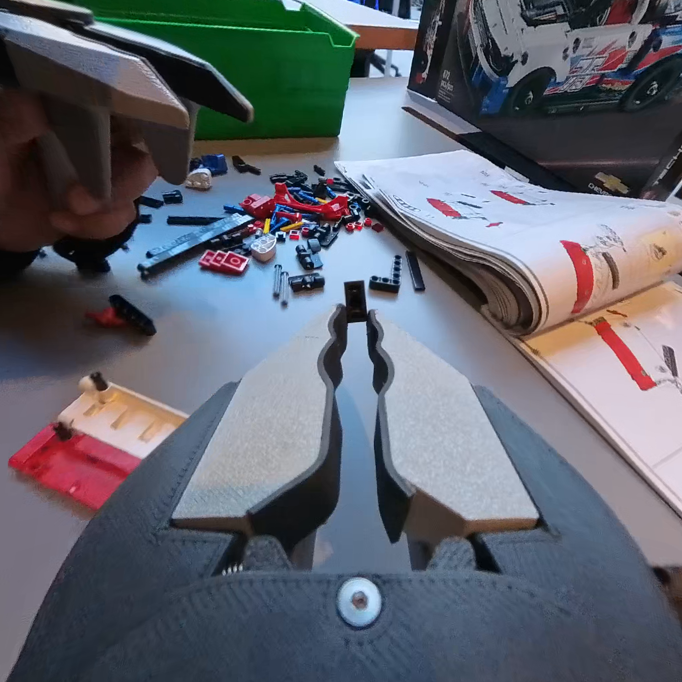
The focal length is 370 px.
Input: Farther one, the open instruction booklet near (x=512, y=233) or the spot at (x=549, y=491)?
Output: the open instruction booklet near (x=512, y=233)
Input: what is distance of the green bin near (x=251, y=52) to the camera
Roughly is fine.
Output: 0.38 meters
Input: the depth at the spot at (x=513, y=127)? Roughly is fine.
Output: 0.50 meters
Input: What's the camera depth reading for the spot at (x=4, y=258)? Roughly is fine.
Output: 0.24 meters
